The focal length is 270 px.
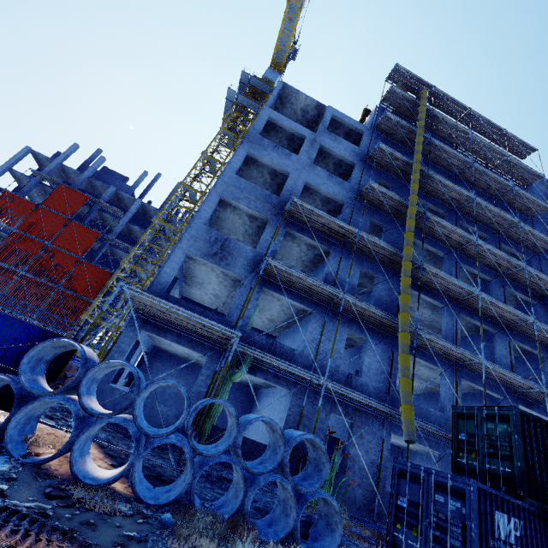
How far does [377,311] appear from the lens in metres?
13.1

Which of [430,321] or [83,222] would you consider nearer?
[430,321]

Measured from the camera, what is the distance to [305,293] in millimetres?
13836

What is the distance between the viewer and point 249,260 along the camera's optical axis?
13875mm

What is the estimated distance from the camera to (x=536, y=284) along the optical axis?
1914 cm

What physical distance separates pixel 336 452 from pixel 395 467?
6.76ft

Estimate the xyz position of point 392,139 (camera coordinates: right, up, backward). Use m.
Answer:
(9.49, 10.79, -21.92)

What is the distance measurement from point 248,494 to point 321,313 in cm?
887

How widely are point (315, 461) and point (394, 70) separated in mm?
30808

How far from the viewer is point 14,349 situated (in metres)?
7.04

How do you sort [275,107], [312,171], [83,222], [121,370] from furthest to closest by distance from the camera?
1. [83,222]
2. [275,107]
3. [312,171]
4. [121,370]

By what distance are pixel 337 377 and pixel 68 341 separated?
1068 centimetres

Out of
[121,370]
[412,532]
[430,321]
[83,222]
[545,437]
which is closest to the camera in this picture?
[412,532]

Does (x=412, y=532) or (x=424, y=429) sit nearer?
(x=412, y=532)

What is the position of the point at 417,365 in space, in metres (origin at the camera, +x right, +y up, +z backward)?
(8.76, -5.57, -16.73)

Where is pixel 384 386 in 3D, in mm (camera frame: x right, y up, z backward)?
(5380, -5506, -13398)

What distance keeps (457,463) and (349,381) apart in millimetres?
4673

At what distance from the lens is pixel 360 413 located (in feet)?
41.0

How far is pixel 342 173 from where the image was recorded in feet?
69.8

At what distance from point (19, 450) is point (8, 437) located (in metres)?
0.41

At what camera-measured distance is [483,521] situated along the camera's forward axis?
6766 mm

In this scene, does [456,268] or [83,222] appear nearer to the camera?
[456,268]

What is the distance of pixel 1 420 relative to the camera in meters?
6.10
